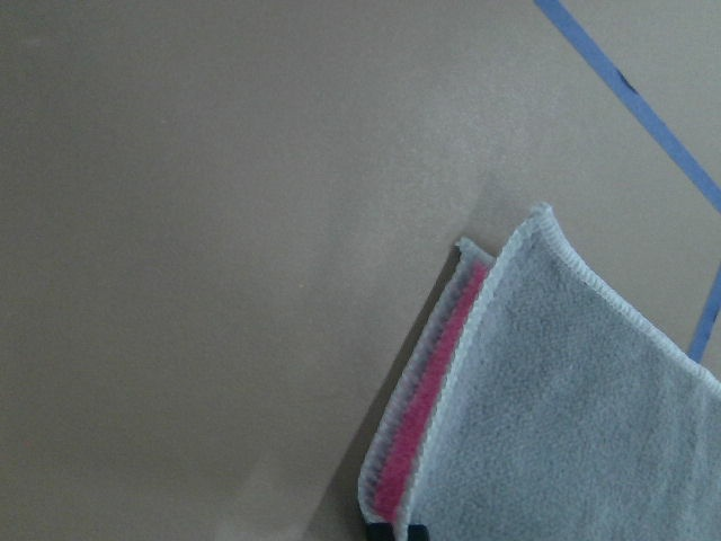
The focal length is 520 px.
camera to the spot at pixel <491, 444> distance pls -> Approx. 18.2 centimeters.
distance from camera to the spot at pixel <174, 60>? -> Approx. 14.6 centimeters.
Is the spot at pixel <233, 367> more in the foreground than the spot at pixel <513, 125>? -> Yes.
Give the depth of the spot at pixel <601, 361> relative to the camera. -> Approx. 20.3 centimeters.
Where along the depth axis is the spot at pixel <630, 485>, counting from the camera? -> Approx. 20.9 centimeters.
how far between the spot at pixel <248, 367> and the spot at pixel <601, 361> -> Approx. 13.6 centimeters.
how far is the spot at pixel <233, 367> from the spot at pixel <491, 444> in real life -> Approx. 9.4 centimeters.
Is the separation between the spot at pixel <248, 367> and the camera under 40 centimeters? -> Yes.
